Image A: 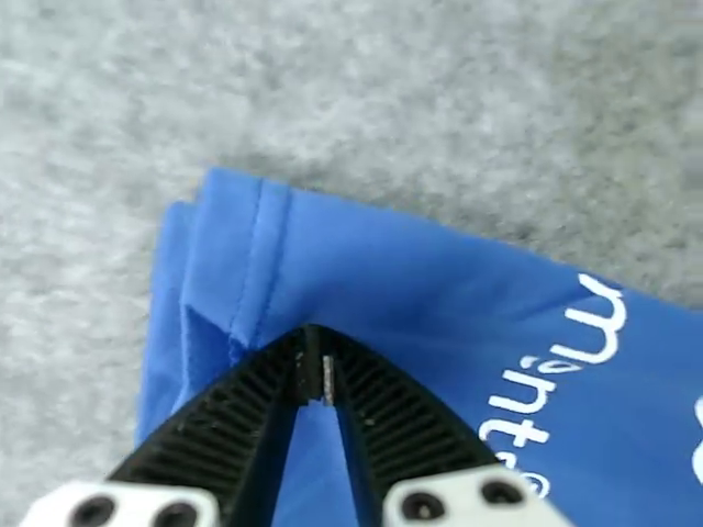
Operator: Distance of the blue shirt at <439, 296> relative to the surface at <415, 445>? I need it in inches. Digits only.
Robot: 1.5
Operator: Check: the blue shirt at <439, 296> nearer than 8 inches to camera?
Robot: Yes
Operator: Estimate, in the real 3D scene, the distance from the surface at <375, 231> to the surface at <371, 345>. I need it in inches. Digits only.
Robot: 1.2
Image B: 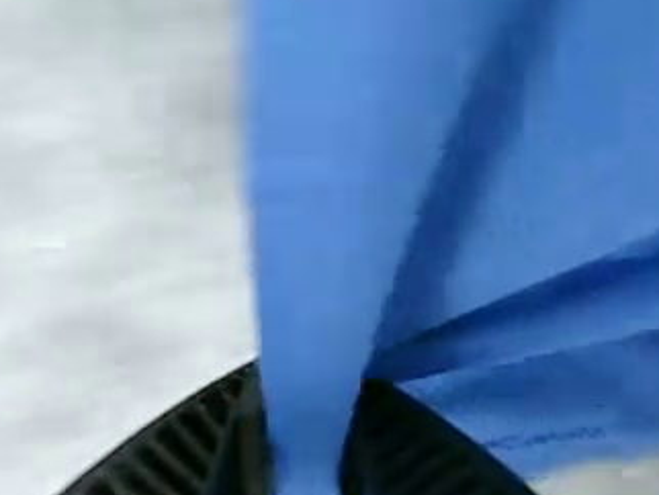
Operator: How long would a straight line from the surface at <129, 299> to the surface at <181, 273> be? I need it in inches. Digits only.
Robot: 0.4
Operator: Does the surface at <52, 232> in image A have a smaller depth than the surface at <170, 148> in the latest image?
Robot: Yes
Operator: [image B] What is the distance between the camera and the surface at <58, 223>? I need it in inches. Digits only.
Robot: 6.0
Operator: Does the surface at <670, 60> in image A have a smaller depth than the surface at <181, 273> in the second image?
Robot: Yes
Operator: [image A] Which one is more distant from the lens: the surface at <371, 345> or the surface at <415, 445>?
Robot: surface at <371, 345>
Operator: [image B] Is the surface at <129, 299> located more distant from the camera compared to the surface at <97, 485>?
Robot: Yes
